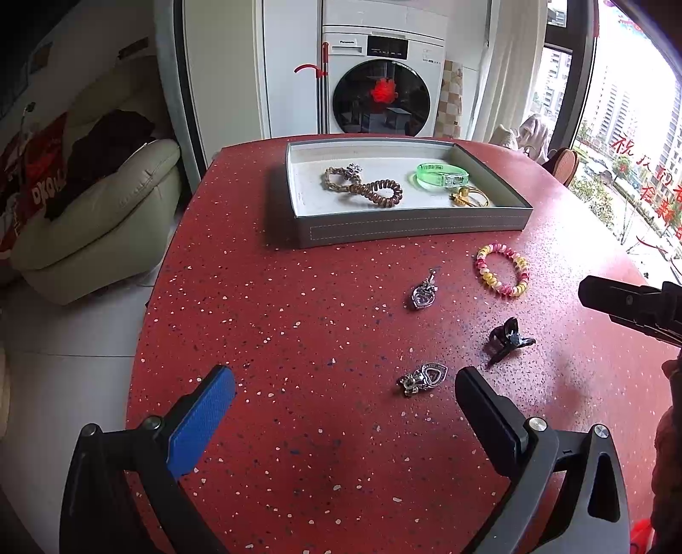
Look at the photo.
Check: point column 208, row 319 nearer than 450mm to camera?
yes
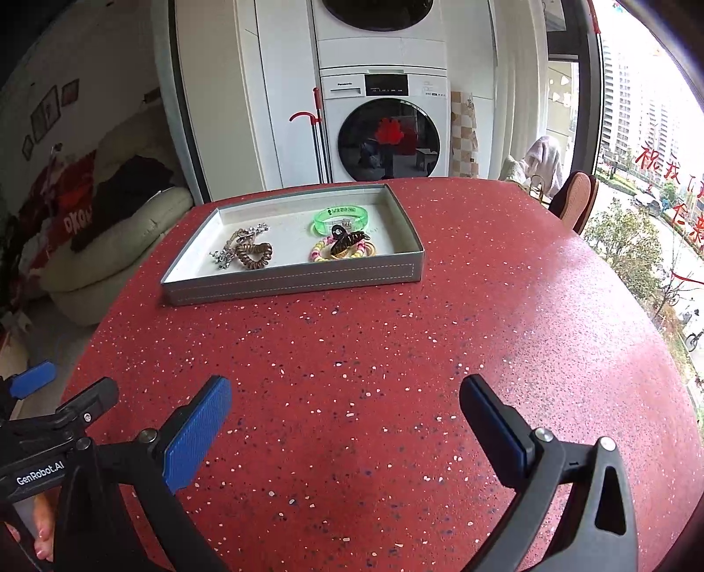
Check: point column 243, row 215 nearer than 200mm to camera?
no
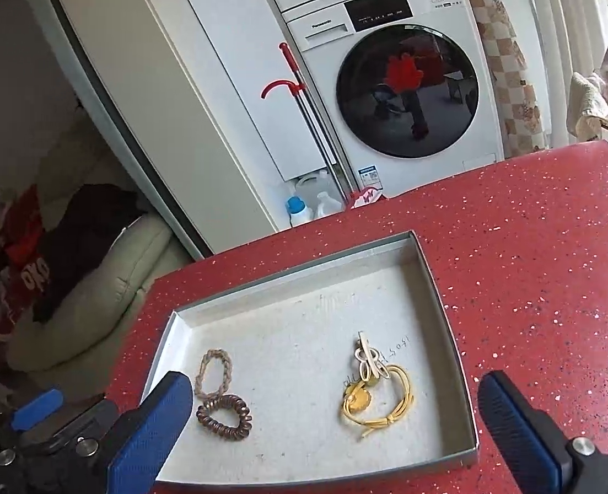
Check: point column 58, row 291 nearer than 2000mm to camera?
yes
